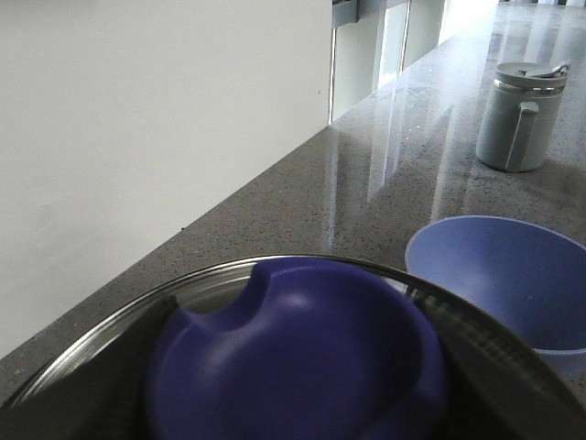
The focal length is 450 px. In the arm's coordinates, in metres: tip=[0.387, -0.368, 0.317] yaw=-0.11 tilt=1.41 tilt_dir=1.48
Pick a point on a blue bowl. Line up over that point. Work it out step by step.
Blue bowl: at (517, 269)
Where the gripper would land: (292, 329)
Offset right in the picture ~ 0.194 m
Offset up in the picture ~ 0.233 m
Picture right, in the arm's axes = (cos(yaw), sin(yaw)) = (cos(-0.11), sin(-0.11)) = (0.994, -0.110)
Picture up, in the arm's axes = (-sin(yaw), cos(yaw)) = (0.110, 0.994)
Move = offset right * picture right + offset up * picture up = 0.194 * (0.994, -0.110) + 0.233 * (0.110, 0.994) = (0.218, 0.210) m
Goal = tip + move = (0.387, -0.368) + (0.218, 0.210) = (0.605, -0.158) m
Length of the move = sqrt(0.218**2 + 0.210**2) = 0.303 m
Already lined up (within 0.02 m)? 0.303 >= 0.02, so no
